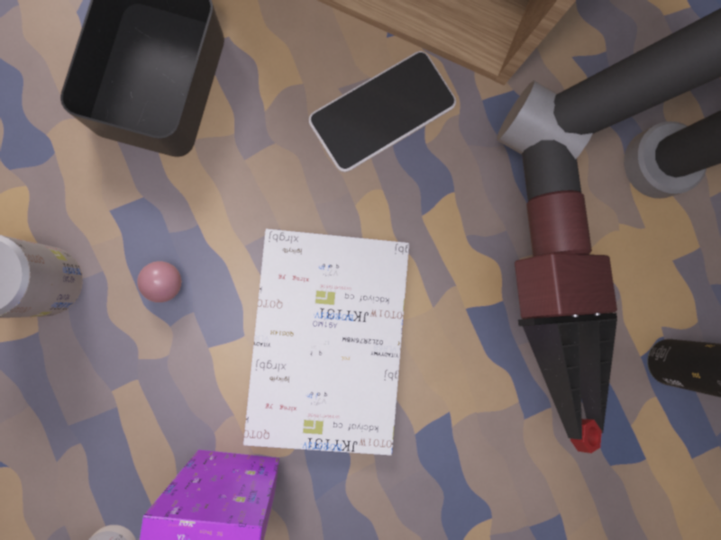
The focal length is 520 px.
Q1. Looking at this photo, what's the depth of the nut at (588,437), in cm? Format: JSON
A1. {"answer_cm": 47.6}

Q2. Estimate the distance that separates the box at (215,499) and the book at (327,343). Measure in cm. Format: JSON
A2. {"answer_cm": 18.9}

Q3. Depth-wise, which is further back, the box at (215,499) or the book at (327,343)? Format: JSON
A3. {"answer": "book"}

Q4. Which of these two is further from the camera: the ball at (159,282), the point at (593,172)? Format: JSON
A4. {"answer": "point at (593,172)"}

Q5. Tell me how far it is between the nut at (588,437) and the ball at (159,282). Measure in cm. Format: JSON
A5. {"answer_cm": 43.7}

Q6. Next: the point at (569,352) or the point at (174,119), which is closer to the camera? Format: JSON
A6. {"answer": "point at (569,352)"}

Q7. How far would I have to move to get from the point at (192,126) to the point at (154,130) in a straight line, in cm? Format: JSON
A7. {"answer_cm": 5.0}

